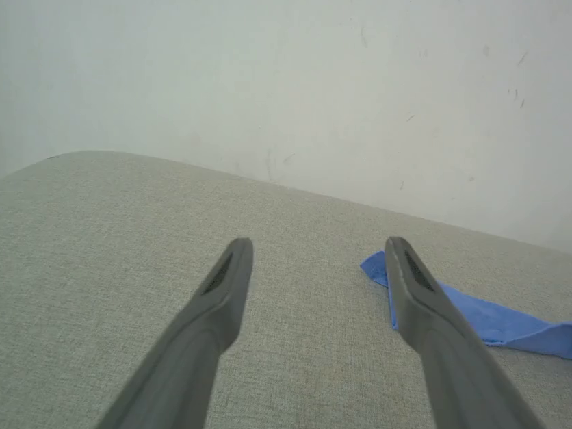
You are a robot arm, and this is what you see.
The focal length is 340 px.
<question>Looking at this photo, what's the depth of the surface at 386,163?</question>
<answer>62.7 cm</answer>
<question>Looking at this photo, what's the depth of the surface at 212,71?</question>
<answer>59.5 cm</answer>
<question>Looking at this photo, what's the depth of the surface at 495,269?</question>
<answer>38.1 cm</answer>
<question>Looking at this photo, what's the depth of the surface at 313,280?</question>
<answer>30.8 cm</answer>
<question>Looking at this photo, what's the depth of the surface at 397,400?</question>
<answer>22.3 cm</answer>
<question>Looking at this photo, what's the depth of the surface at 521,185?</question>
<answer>60.2 cm</answer>
